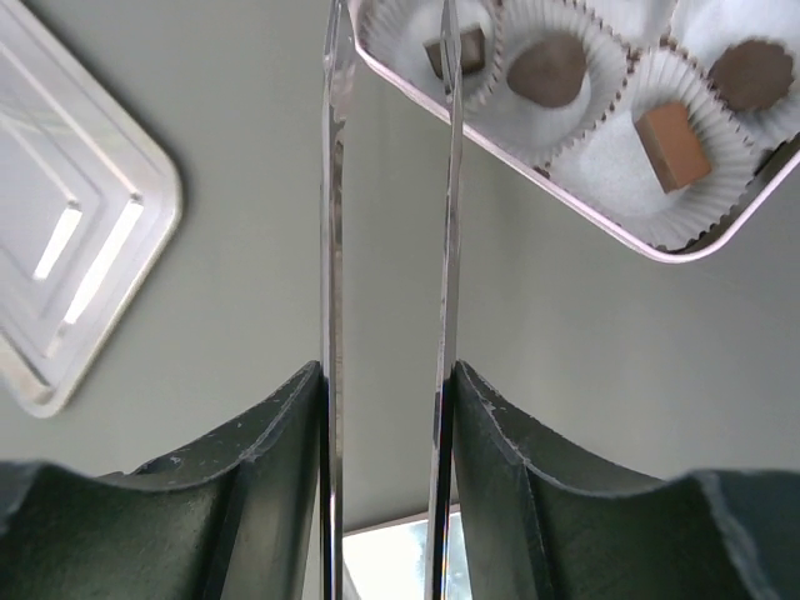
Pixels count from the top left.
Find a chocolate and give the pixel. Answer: (671, 144)
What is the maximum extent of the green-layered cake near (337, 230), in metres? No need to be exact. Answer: can't see any green-layered cake
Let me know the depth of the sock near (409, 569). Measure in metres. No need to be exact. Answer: no sock visible
